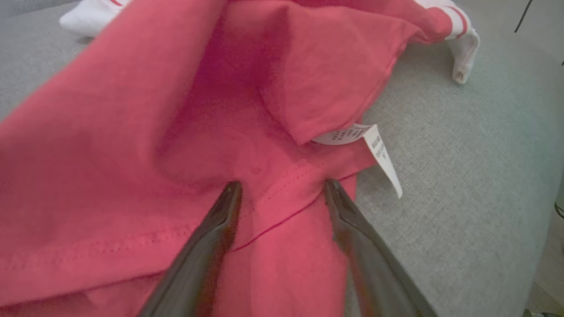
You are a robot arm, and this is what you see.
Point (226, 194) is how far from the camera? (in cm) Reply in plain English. From the viewpoint of this photo, point (226, 194) is 9.3 centimeters away.
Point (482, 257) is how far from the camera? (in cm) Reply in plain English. From the viewpoint of this photo, point (482, 257) is 12.0 centimeters away.
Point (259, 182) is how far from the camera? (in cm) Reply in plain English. From the viewpoint of this photo, point (259, 182) is 10.5 centimeters away.
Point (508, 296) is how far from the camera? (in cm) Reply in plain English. From the viewpoint of this photo, point (508, 296) is 11.5 centimeters away.
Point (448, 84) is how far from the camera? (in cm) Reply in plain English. From the viewpoint of this photo, point (448, 84) is 19.4 centimeters away.
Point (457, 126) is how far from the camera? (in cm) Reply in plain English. From the viewpoint of this photo, point (457, 126) is 16.8 centimeters away.
